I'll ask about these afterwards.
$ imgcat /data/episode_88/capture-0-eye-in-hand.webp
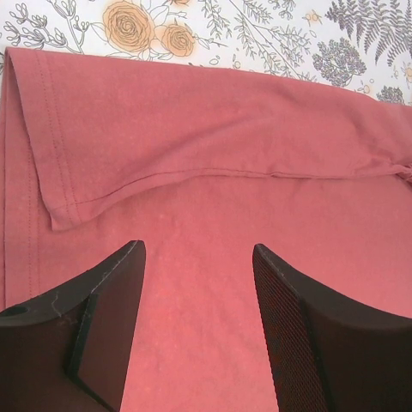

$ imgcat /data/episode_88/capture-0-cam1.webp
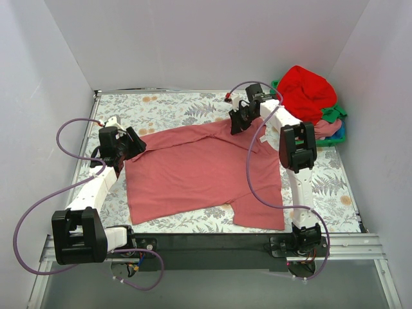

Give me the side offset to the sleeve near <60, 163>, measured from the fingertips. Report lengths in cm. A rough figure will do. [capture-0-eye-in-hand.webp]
9 centimeters to the left.
